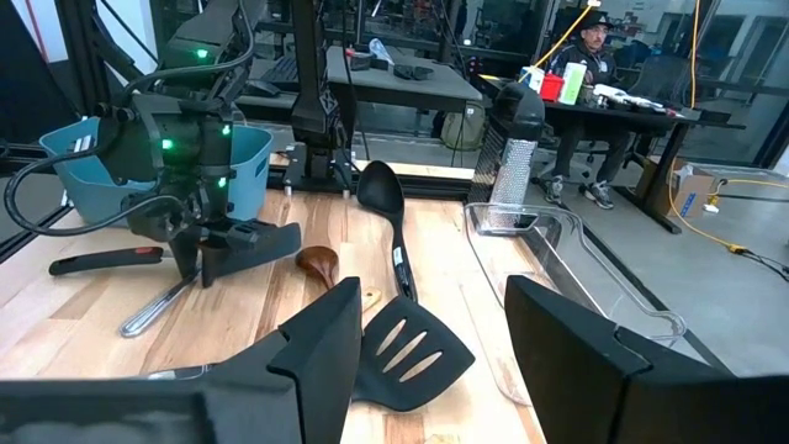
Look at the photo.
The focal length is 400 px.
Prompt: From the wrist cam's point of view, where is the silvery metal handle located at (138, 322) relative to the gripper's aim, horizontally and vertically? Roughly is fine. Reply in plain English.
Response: The gripper is lined up with the silvery metal handle located at (138, 322) once it moves 30 cm left and 20 cm down.

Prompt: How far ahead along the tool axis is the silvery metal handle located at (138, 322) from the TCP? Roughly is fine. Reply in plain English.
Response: Looking down the gripper's axis, the fingertips are behind the silvery metal handle located at (138, 322) by 27 cm.

